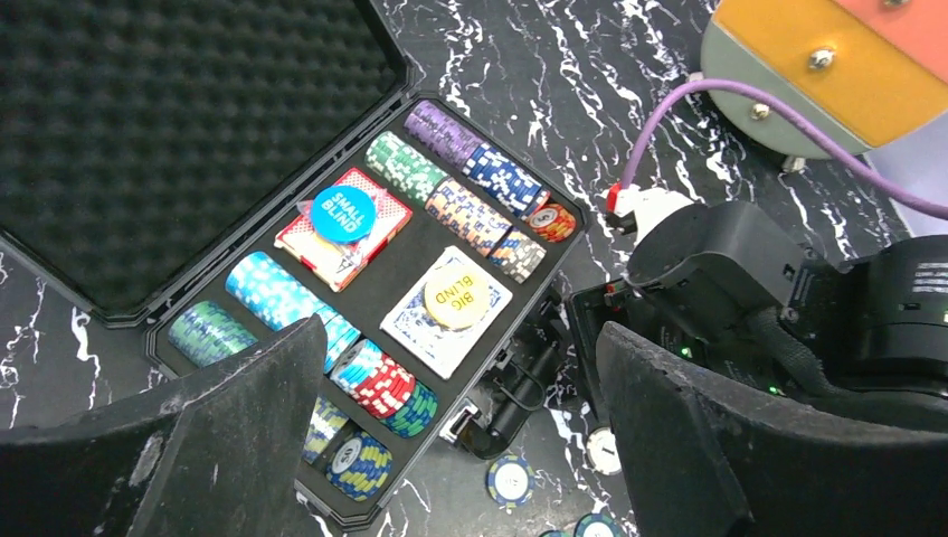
> By how much, and which way, is the case @ [196, 111] off to the side of the gripper? Don't use digits.
Twenty centimetres to the left
> depth from camera for the case @ [196, 111]
Don't use digits.
Thirty-six centimetres
> how far the yellow button @ [455, 288] from gripper fingers
Don't use digits.
Twenty-two centimetres
